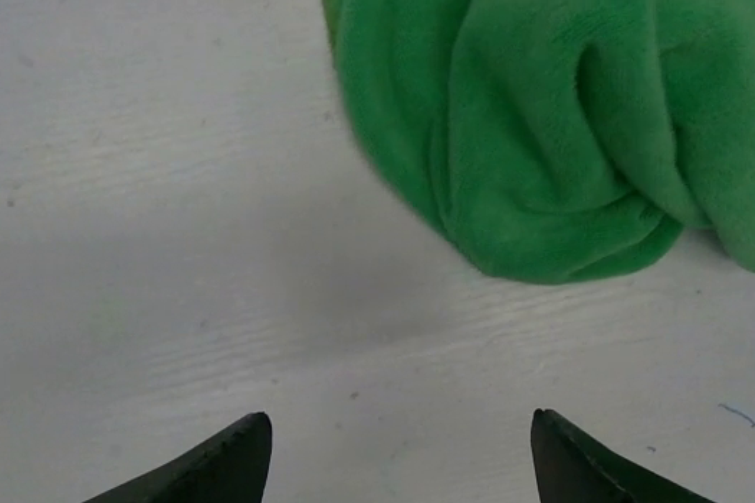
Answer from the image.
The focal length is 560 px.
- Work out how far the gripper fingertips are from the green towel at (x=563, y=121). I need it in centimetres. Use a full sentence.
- The green towel is located 9.9 centimetres from the end effector's fingertips.
